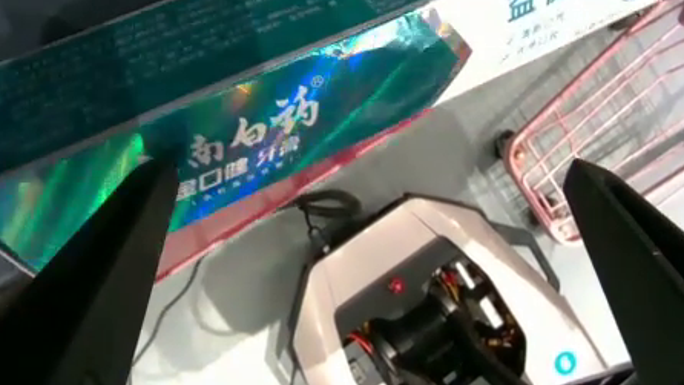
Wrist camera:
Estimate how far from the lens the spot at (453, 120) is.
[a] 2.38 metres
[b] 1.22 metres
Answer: [b] 1.22 metres
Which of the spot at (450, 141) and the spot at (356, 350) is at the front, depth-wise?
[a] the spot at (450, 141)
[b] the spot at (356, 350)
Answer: [b] the spot at (356, 350)
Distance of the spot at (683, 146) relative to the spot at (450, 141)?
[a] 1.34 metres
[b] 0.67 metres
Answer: [b] 0.67 metres
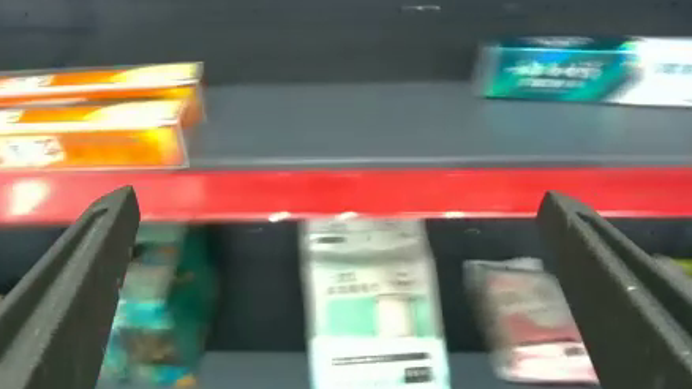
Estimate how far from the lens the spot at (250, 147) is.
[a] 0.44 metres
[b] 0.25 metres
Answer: [a] 0.44 metres
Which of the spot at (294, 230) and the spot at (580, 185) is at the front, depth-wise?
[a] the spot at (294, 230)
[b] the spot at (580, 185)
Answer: [b] the spot at (580, 185)
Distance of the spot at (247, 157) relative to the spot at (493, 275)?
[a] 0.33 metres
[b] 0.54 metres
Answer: [b] 0.54 metres
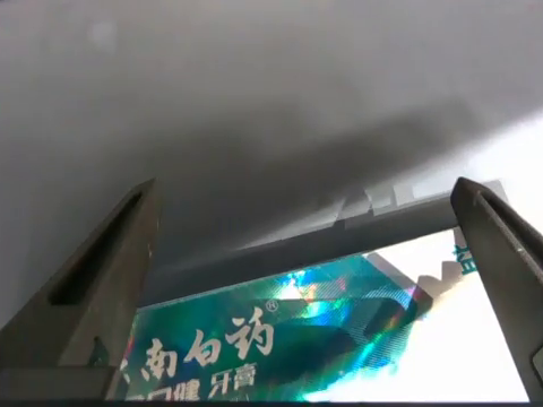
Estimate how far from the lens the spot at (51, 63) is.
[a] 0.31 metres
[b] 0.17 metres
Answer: [b] 0.17 metres
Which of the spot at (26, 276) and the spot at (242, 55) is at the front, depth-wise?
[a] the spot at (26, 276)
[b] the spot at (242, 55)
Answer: [a] the spot at (26, 276)
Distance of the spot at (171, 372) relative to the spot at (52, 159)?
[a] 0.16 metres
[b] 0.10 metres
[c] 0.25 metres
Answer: [b] 0.10 metres
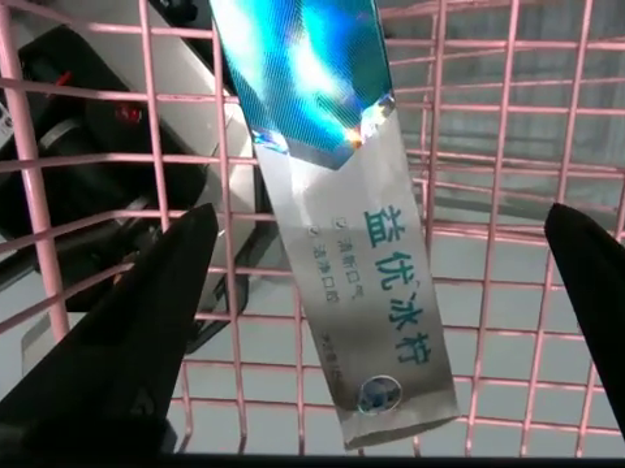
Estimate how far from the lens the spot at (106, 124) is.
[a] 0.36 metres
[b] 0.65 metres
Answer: [b] 0.65 metres
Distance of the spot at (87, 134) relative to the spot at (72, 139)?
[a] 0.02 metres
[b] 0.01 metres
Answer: [a] 0.02 metres
